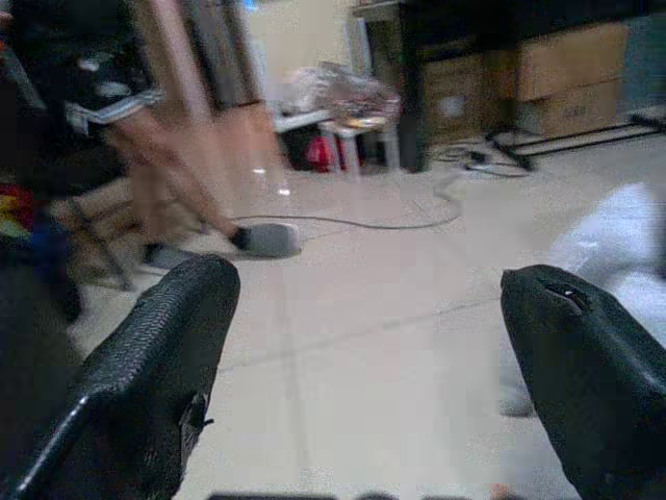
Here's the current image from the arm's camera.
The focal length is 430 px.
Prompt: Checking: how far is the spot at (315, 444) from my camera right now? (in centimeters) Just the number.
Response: 82.9

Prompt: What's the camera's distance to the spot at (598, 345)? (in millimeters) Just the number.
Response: 68

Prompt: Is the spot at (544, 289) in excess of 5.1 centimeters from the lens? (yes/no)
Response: Yes

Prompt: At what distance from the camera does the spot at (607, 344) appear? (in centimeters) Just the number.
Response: 6.7

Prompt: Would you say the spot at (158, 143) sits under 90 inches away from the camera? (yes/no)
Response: Yes

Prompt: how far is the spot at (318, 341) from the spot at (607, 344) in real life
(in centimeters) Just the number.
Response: 101.7

